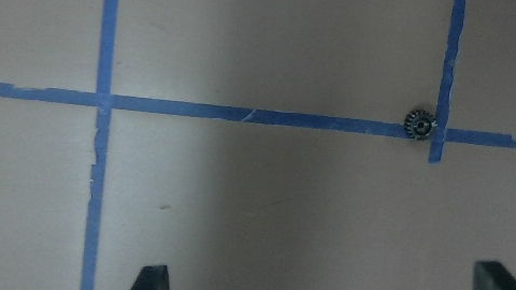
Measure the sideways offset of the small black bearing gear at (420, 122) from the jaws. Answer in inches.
Measured sideways from the fingers, the position of the small black bearing gear at (420, 122) is 3.5 in right.
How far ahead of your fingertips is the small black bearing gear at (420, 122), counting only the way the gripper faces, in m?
The remaining forward travel before the fingers are even with the small black bearing gear at (420, 122) is 0.202 m.
